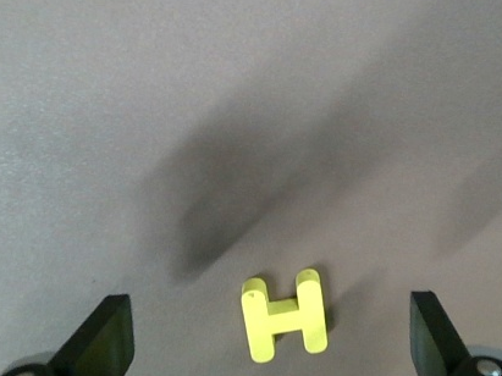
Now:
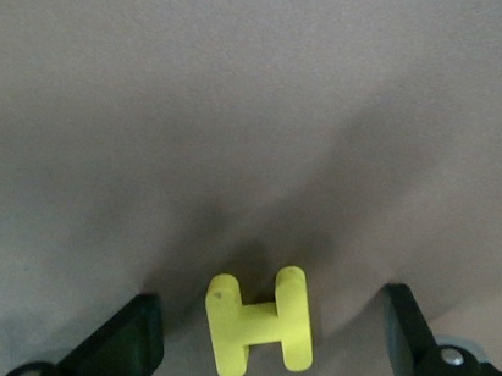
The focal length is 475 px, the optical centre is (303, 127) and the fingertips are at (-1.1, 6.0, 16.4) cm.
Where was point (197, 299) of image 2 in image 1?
[232, 298]
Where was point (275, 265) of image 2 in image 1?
[295, 267]
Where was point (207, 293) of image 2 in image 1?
[242, 293]
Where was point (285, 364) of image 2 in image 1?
[305, 347]
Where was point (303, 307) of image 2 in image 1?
[319, 302]
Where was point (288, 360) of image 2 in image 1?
[308, 344]
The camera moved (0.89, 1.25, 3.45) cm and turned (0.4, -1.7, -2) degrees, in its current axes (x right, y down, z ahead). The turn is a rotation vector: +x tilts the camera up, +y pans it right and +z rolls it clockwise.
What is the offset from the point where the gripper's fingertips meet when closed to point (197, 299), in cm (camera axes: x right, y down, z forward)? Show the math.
Match in image 1: (232, 298)
Lens distortion: small
Without the rotation = (232, 298) rotated by (-0.4, 1.7, 2) degrees = (240, 299)
Shift in x = 240 - 197 = 43 px
Pixels from centre = 240 - 303 = -63 px
Depth = (focal length × move right - pixels from centre × move ahead) / shift = (475 × 0.89 - (-63) × 3.45) / 43 = (422.75 - (-217.35)) / 43 = 640.1 / 43 = 14.9 cm
Right of the camera = (x - centre x) × depth / focal length = (197 - 303) × 14.9 / 475 = -3.3 cm
Down from the camera = (y - centre y) × depth / focal length = (299 - 127) × 14.9 / 475 = 5.4 cm
From the fingertips = (right, down, depth) - fingertips = (-3.3, 5.4, 14.9) - (-1.1, 6.0, 16.4) = (-2.2, -0.6, -1.5) cm
Would closing now pinch that exact spot? maybe
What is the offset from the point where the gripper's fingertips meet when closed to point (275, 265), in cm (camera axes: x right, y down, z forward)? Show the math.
Match in image 1: (295, 267)
Lens distortion: small
Without the rotation = (295, 267) rotated by (-0.4, 1.7, 2) degrees = (304, 270)
Shift in x = 304 - 275 = 29 px
Pixels from centre = 304 - 303 = 1 px
Depth = (focal length × move right - pixels from centre × move ahead) / shift = (475 × 0.89 - 1 × 3.45) / 29 = (422.75 - 3.45) / 29 = 419.3 / 29 = 14.5 cm
Right of the camera = (x - centre x) × depth / focal length = (275 - 303) × 14.5 / 475 = -0.9 cm
Down from the camera = (y - centre y) × depth / focal length = (265 - 127) × 14.5 / 475 = 4.2 cm
From the fingertips = (right, down, depth) - fingertips = (-0.9, 4.2, 14.5) - (-1.1, 6.0, 16.4) = (0.2, -1.8, -1.9) cm
Would closing now pinch that exact spot? no
